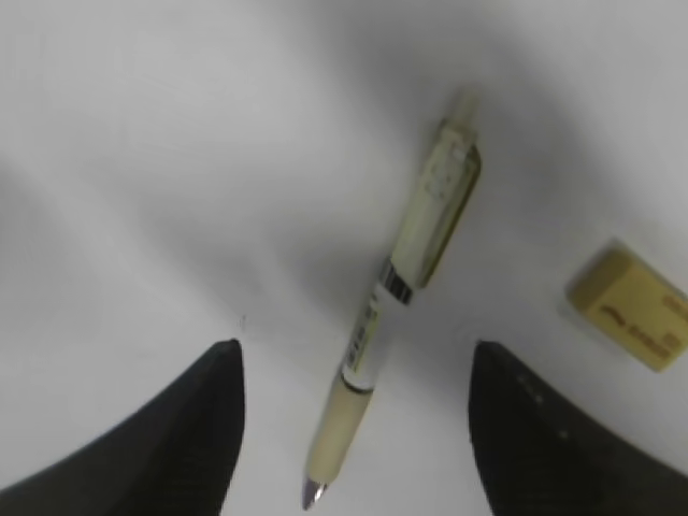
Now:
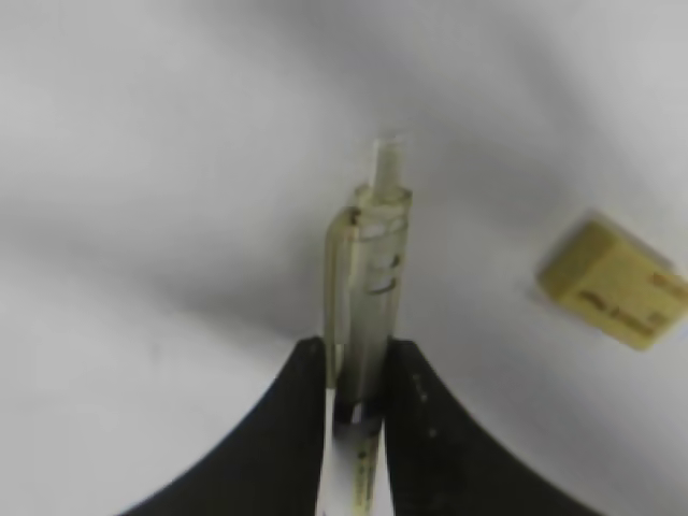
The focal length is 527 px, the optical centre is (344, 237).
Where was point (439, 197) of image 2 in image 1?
[488, 216]
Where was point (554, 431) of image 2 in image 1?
hidden
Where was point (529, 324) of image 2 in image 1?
[559, 336]
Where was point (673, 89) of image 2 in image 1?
[682, 145]
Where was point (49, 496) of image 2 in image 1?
hidden
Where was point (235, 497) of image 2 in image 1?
on the gripper
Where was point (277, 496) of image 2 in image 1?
on the gripper
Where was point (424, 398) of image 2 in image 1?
on the gripper
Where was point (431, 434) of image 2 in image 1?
on the gripper
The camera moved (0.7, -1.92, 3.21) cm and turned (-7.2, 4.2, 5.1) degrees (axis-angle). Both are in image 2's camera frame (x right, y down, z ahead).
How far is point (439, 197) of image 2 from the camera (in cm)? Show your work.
Match in image 1: (488, 216)
Lens distortion: small
Without the rotation = (488, 216) rotated by (7.2, -4.2, -5.1) degrees = (444, 139)
Shift in y = 139 - 197 = -58 px
Pixels from centre = 139 - 237 = -98 px
Depth = (focal length · move down - pixels from centre · move ahead) / shift = (527 · (-1.92) - (-98) · 3.21) / (-58) = (-1011.84 - (-314.58)) / (-58) = -697.26 / (-58) = 12.0 cm
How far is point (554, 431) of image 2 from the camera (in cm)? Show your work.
Match in image 1: hidden, so can't triangulate
Depth by eye ≈ 16.5 cm
